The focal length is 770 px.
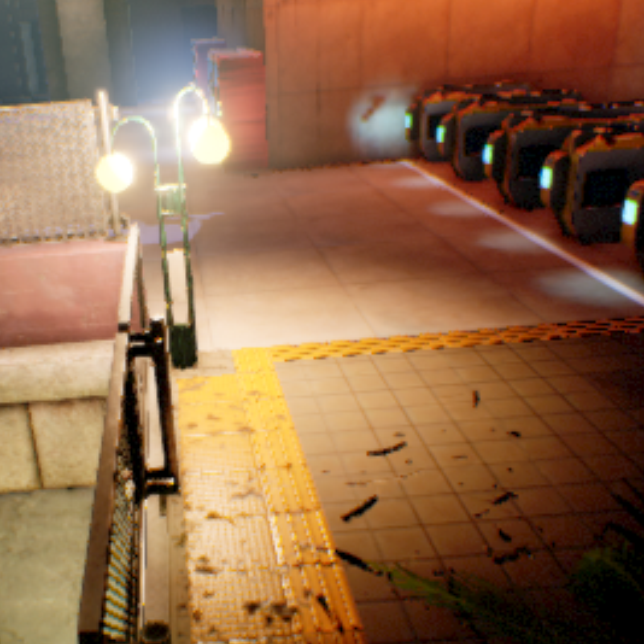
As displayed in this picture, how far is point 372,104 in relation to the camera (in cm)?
1474

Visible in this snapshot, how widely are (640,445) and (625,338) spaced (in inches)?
72.4

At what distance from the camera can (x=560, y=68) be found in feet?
50.0

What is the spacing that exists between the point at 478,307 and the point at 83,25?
72.0ft

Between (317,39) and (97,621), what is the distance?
13.3m

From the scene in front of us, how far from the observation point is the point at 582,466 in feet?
17.0

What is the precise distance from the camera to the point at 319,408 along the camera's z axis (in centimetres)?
588

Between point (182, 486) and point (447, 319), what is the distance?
11.6ft

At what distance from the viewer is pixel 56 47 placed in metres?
25.5

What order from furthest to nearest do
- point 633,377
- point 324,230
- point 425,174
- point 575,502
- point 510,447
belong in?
point 425,174 → point 324,230 → point 633,377 → point 510,447 → point 575,502

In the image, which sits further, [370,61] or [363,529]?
[370,61]

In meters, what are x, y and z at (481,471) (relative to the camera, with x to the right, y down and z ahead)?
(0.96, 0.96, 5.11)

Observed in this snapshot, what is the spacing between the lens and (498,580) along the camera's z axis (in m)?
4.15

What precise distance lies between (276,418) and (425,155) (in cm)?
983

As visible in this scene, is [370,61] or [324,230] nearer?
[324,230]

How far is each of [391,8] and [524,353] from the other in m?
9.34

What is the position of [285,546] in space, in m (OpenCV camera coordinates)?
(-0.22, 1.27, 4.32)

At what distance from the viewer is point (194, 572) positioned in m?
4.07

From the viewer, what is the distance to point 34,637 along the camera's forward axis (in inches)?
310

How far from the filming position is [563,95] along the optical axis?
13062 mm

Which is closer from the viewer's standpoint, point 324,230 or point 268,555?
point 268,555

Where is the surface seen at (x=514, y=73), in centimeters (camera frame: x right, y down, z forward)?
(331, -443, 1508)

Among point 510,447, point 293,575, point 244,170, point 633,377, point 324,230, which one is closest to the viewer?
point 293,575
